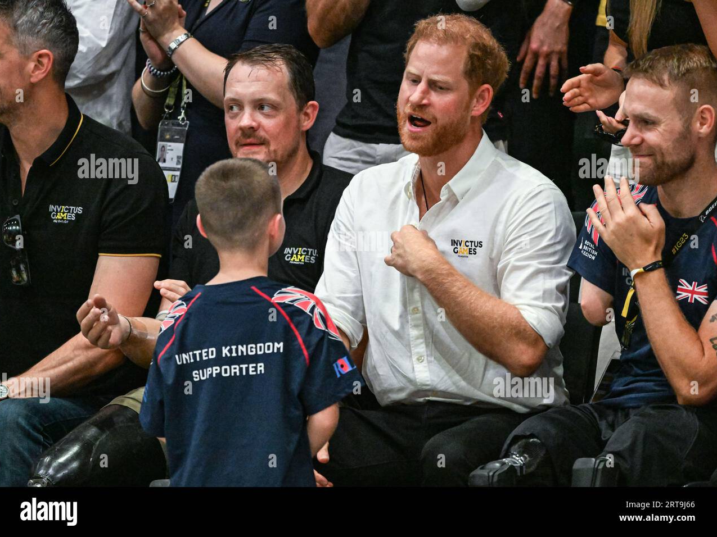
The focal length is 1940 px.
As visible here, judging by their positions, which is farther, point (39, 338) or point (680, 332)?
point (39, 338)

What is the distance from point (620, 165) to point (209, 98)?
6.10 feet

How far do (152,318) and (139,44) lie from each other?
253 cm

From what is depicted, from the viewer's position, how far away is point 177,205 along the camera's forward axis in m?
8.47

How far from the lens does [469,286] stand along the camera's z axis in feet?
19.6

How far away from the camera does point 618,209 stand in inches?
230

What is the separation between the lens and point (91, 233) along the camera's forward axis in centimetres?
697

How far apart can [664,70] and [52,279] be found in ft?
7.85

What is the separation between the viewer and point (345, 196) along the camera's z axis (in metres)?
6.85

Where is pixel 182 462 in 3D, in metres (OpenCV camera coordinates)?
(-0.46, 0.51, 5.10)

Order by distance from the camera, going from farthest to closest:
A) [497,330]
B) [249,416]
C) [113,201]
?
[113,201] > [497,330] > [249,416]

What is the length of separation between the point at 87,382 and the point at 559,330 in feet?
5.83

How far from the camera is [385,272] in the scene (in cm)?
648

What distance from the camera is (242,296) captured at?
5008mm

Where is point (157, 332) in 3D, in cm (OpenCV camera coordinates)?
(-68, 22, 655)

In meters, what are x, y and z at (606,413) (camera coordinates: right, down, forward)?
(0.77, 0.45, 6.00)

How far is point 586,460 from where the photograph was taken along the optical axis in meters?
5.48

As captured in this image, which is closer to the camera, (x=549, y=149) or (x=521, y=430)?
(x=521, y=430)

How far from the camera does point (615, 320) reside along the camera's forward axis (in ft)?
20.5

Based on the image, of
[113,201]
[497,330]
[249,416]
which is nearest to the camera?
[249,416]

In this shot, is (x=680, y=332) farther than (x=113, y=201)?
No

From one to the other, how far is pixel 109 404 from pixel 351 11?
2.13m
